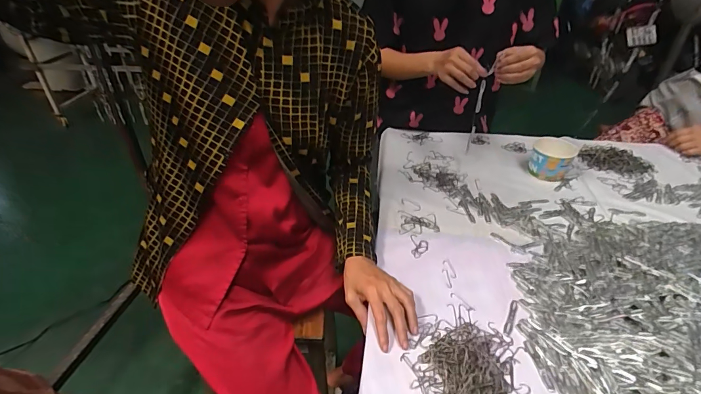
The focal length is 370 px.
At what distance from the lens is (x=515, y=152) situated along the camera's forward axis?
0.975 m

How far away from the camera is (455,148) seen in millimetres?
975

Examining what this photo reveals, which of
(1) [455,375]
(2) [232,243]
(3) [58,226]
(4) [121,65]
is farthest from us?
(3) [58,226]

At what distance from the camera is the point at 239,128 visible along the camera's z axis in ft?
1.801

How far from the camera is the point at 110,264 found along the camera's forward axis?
163.1cm

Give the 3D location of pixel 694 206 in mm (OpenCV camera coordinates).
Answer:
(726, 20, 790)

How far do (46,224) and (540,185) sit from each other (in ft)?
7.464

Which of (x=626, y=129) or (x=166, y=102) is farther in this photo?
(x=626, y=129)

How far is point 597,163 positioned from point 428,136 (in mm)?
415

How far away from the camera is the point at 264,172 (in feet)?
2.004

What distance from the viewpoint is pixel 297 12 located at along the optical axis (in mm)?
517

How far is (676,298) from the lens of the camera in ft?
1.732

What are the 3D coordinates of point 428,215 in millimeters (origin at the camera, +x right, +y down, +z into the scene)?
(158, 38, 756)

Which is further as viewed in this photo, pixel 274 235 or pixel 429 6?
pixel 429 6

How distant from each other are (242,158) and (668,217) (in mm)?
835

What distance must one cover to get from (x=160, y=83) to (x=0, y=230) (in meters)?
1.894

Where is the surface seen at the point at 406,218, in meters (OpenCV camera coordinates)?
(0.111, 0.044, 0.743)

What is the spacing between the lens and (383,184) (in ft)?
2.793

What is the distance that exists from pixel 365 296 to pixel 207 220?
0.273 m

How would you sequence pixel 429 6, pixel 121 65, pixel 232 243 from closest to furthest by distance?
pixel 232 243 → pixel 429 6 → pixel 121 65

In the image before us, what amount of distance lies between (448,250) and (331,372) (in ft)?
1.972

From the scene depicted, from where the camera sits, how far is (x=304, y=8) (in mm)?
519

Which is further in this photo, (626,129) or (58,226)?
(58,226)
